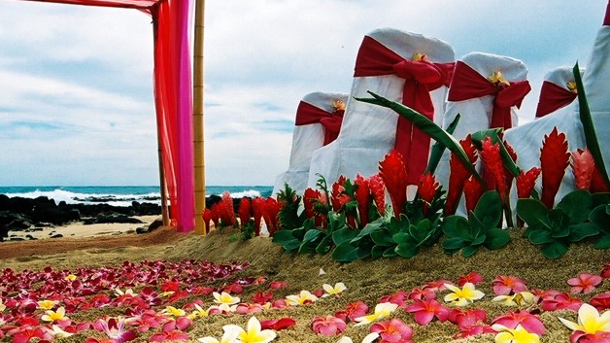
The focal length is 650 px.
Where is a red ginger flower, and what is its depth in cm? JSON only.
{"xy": [553, 165], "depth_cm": 168.9}
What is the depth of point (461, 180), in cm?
193.2
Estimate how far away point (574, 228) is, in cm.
166.3
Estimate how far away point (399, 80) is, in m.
4.104
